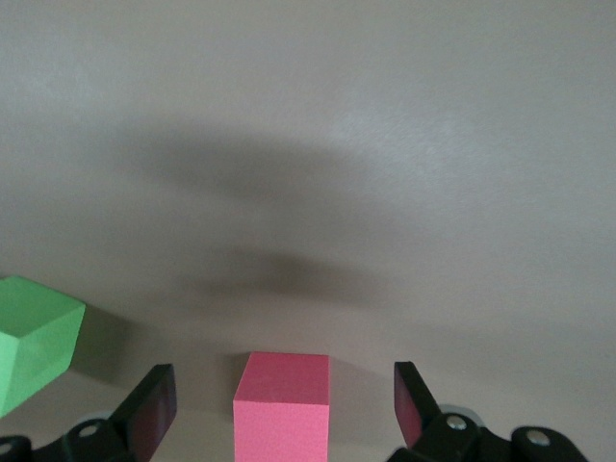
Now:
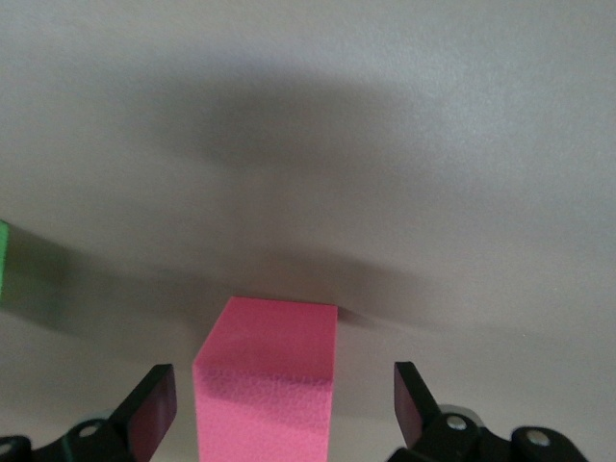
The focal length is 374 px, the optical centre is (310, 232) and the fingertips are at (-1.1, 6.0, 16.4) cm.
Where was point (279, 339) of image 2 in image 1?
[290, 381]
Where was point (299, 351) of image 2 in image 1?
[305, 389]
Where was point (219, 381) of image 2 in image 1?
[251, 412]
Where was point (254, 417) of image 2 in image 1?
[275, 438]
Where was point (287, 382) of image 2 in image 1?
[298, 410]
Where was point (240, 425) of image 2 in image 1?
[265, 445]
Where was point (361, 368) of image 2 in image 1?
[349, 403]
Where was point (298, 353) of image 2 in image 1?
[304, 390]
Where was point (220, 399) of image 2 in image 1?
[252, 426]
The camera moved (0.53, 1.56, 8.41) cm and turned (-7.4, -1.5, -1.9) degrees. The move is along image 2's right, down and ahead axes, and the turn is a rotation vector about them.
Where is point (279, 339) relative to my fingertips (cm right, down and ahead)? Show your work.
Same point in image 1: (290, 381)
Lens distortion: small
Without the rotation = (290, 381) rotated by (7.4, 1.5, 1.9) degrees = (296, 327)
Shift in x = 296 - 279 = 17 px
Pixels from centre = 296 - 310 = -14 px
Depth = (focal length * move right - pixels from centre * move ahead) / shift = (374 * 0.53 - (-14) * 8.41) / 17 = (198.22 - (-117.74)) / 17 = 315.96 / 17 = 18.6 cm
Right of the camera = (x - centre x) * depth / focal length = (279 - 310) * 18.6 / 374 = -1.5 cm
Down from the camera = (y - centre y) * depth / focal length = (339 - 232) * 18.6 / 374 = 5.3 cm
Offset = (right, down, depth) - fingertips = (-1.5, 5.3, 18.6) - (-1.1, 6.0, 16.4) = (-0.4, -0.7, 2.2) cm
Would closing now pinch that exact spot? no
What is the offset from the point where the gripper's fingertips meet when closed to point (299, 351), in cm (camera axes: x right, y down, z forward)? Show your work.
Same point in image 1: (305, 389)
Lens distortion: small
Without the rotation = (305, 389) rotated by (7.4, 1.5, 1.9) degrees = (311, 335)
Shift in y = 335 - 351 = -16 px
Pixels from centre = 335 - 232 = 103 px
Depth = (focal length * move down - pixels from centre * move ahead) / shift = (374 * 1.56 - 103 * 8.41) / (-16) = (583.44 - 866.23) / (-16) = -282.79 / (-16) = 17.7 cm
Right of the camera = (x - centre x) * depth / focal length = (299 - 310) * 17.7 / 374 = -0.5 cm
Down from the camera = (y - centre y) * depth / focal length = (351 - 232) * 17.7 / 374 = 5.6 cm
Offset = (right, down, depth) - fingertips = (-0.5, 5.6, 17.7) - (-1.1, 6.0, 16.4) = (0.6, -0.4, 1.3) cm
Would closing now pinch that exact spot? maybe
